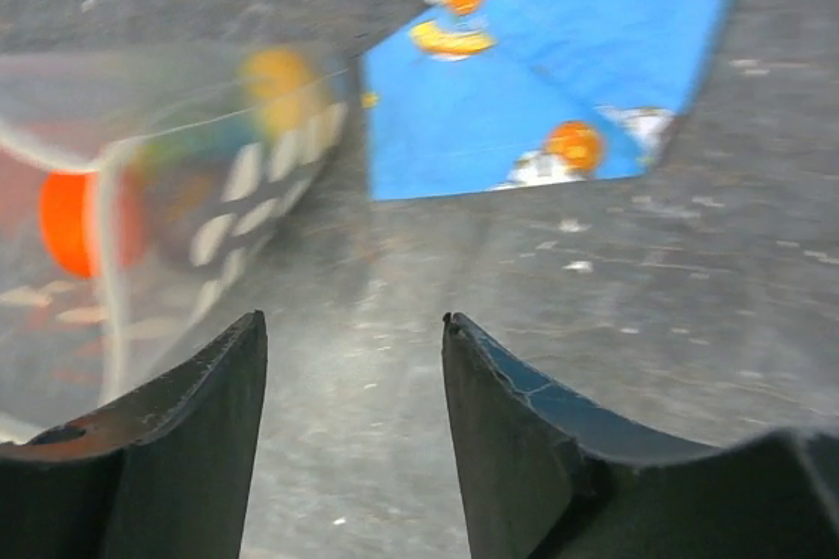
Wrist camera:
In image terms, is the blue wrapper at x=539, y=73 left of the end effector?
nope
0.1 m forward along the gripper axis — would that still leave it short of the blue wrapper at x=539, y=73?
yep
